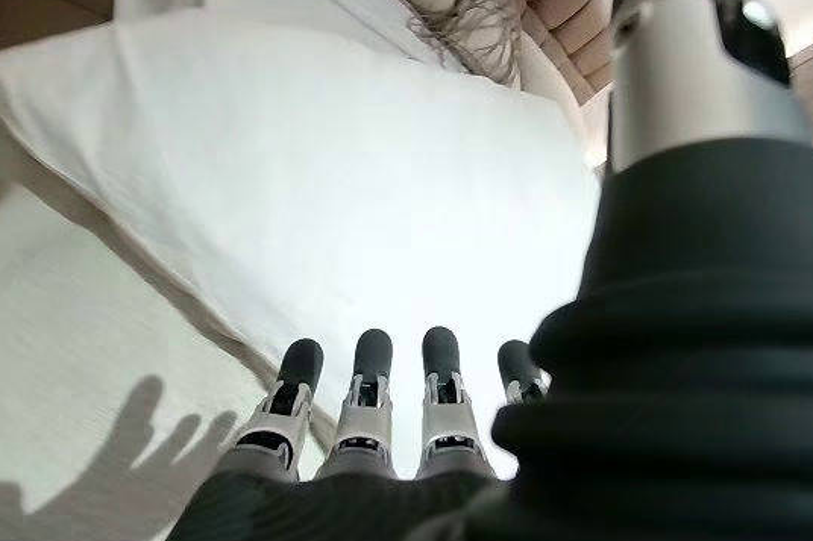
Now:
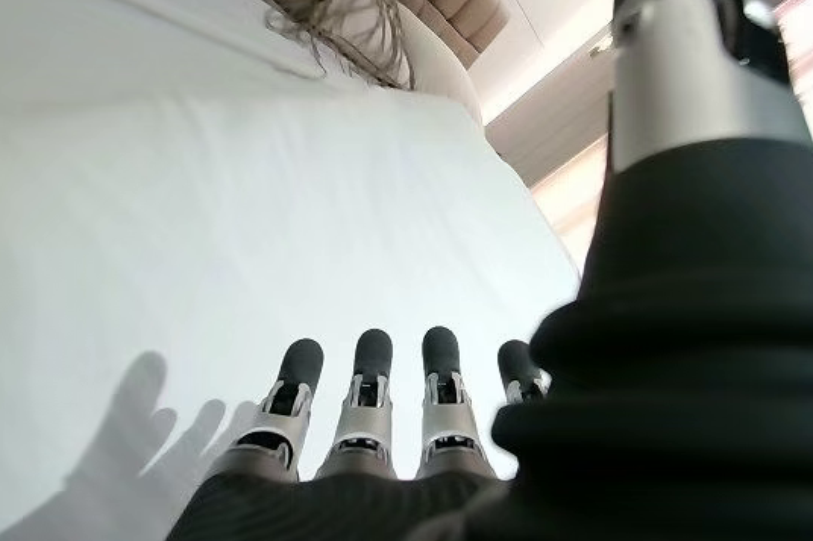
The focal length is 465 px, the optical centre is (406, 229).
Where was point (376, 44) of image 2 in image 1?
[494, 59]
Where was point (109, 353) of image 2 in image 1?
[291, 144]
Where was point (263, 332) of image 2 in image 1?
[375, 172]
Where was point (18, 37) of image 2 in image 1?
out of view
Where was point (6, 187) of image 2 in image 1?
[249, 52]
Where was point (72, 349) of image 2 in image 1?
[273, 135]
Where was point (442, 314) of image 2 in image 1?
[501, 230]
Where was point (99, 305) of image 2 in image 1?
[289, 121]
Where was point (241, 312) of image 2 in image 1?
[364, 157]
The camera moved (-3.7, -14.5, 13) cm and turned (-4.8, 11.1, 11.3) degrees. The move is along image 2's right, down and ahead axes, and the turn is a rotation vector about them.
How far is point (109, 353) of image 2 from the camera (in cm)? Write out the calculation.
Same point in image 1: (291, 144)
Lens distortion: small
Corrected for the turn = (291, 144) rotated by (4.8, -11.1, -11.3) degrees = (166, 131)
Parallax in y = 131 - 353 = -222 px
Pixels from centre = 131 - 229 = -98 px
Depth = (focal length × move down - pixels from centre × move ahead) / parallax = (465 × (-14.5) - (-98) × 13) / (-222) = (-6742.5 - (-1274)) / (-222) = -5468.5 / (-222) = 24.6 cm
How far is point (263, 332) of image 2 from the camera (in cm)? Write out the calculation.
Same point in image 1: (375, 172)
Lens distortion: small
Corrected for the turn = (375, 172) rotated by (4.8, -11.1, -11.3) degrees = (266, 146)
Parallax in y = 146 - 332 = -186 px
Pixels from centre = 146 - 229 = -83 px
Depth = (focal length × move down - pixels from centre × move ahead) / parallax = (465 × (-14.5) - (-83) × 13) / (-186) = (-6742.5 - (-1079)) / (-186) = -5663.5 / (-186) = 30.4 cm
